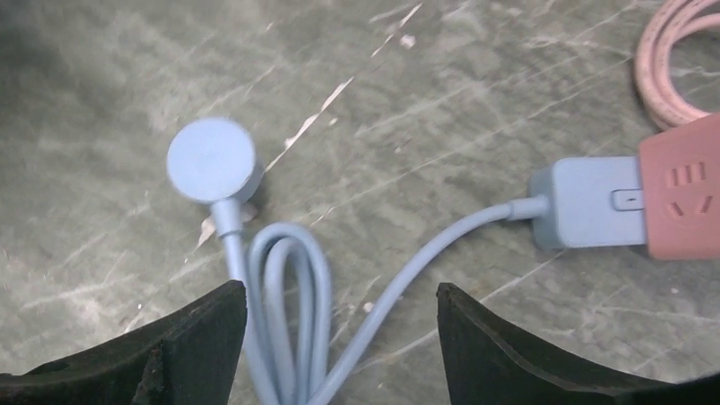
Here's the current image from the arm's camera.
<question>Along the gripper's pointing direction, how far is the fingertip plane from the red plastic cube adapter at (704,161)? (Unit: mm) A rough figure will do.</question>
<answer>roughly 56 mm</answer>
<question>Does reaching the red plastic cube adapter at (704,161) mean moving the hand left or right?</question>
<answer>right</answer>
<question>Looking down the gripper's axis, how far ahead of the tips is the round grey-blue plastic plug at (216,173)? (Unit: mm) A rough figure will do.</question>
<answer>roughly 50 mm</answer>
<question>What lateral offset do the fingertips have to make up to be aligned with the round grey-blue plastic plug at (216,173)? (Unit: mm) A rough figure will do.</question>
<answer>left: 52 mm</answer>
